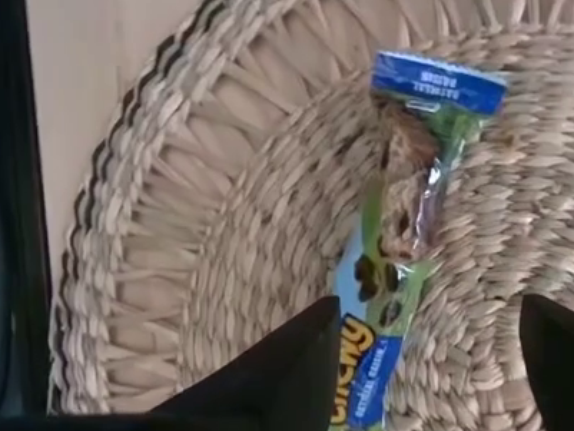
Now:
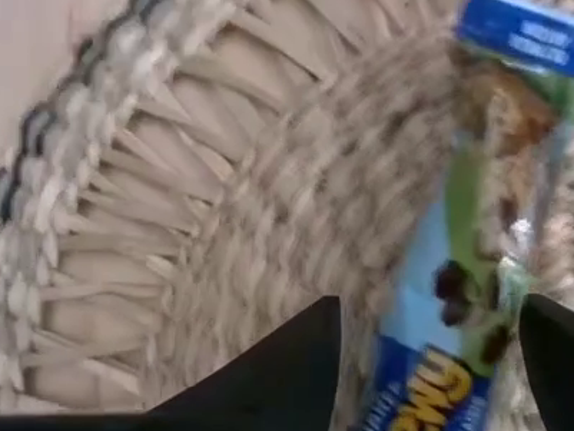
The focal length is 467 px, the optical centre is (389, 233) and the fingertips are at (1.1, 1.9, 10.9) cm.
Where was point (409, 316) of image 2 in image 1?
[340, 293]
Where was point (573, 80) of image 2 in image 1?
[460, 116]
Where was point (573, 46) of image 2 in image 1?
[462, 88]
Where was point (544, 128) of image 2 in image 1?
[432, 156]
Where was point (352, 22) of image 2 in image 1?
[313, 67]
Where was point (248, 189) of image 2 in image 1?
[242, 199]
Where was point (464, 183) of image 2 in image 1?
[373, 201]
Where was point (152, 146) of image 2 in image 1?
[177, 170]
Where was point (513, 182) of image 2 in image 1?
[404, 200]
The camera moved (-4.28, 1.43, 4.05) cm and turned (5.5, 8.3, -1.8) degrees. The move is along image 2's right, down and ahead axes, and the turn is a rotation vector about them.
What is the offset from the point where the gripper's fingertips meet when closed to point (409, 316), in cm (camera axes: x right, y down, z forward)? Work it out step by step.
In image 1: (340, 293)
Lens distortion: small
With the camera's turn undone = (340, 293) rotated by (-5.5, -8.3, 1.8) degrees = (266, 339)
Parallax in x = 266 - 409 = -143 px
Pixels from centre = 266 - 389 = -123 px
Depth = (focal length * move right - pixels from centre * move ahead) / parallax = (467 * (-4.28) - (-123) * 4.05) / (-143) = (-1998.76 - (-498.15)) / (-143) = -1500.61 / (-143) = 10.5 cm
Right of the camera = (x - centre x) * depth / focal length = (409 - 389) * 10.5 / 467 = 0.4 cm
Down from the camera = (y - centre y) * depth / focal length = (316 - 233) * 10.5 / 467 = 1.9 cm
From the fingertips = (right, down, depth) - fingertips = (0.4, 1.9, 10.5) - (1.1, 1.9, 10.9) = (-0.7, 0.0, -0.4) cm
Is that point where the fingertips would close? yes
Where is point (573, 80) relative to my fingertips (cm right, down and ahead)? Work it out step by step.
In image 1: (460, 116)
Lens distortion: small
With the camera's turn undone = (460, 116) rotated by (-5.5, -8.3, 1.8) degrees = (394, 165)
Parallax in x = 394 - 573 = -179 px
Pixels from centre = 394 - 389 = 5 px
Depth = (focal length * move right - pixels from centre * move ahead) / parallax = (467 * (-4.28) - 5 * 4.05) / (-179) = (-1998.76 - 20.25) / (-179) = -2019.01 / (-179) = 11.3 cm
Right of the camera = (x - centre x) * depth / focal length = (573 - 389) * 11.3 / 467 = 4.5 cm
Down from the camera = (y - centre y) * depth / focal length = (80 - 233) * 11.3 / 467 = -3.7 cm
From the fingertips = (right, down, depth) - fingertips = (4.5, -3.7, 11.3) - (1.1, 1.9, 10.9) = (3.4, -5.6, 0.4) cm
Is that point where the fingertips would close? no
